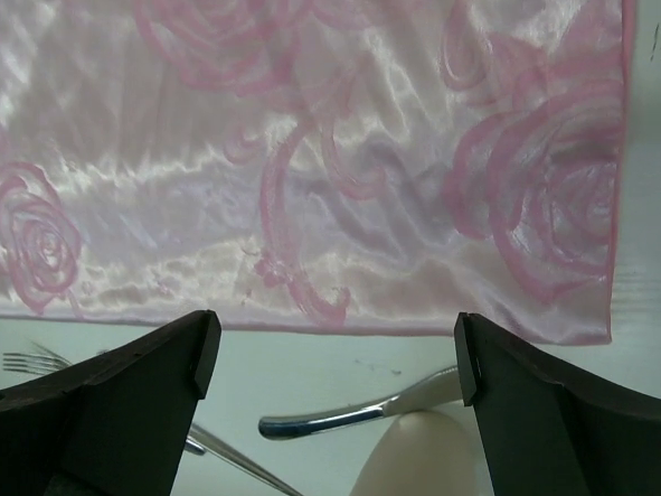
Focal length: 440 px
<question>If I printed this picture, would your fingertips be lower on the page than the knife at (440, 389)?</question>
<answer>no</answer>
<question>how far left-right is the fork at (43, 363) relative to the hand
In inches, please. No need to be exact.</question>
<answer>left 11in</answer>
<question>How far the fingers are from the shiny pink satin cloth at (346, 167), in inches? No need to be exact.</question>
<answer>roughly 4in</answer>
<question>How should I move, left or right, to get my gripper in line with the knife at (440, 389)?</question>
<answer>right</answer>
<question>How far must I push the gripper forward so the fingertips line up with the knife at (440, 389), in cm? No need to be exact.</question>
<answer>roughly 4cm</answer>
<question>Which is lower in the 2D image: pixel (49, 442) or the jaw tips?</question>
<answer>pixel (49, 442)</answer>
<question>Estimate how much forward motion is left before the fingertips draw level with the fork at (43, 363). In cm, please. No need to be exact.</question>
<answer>roughly 10cm</answer>
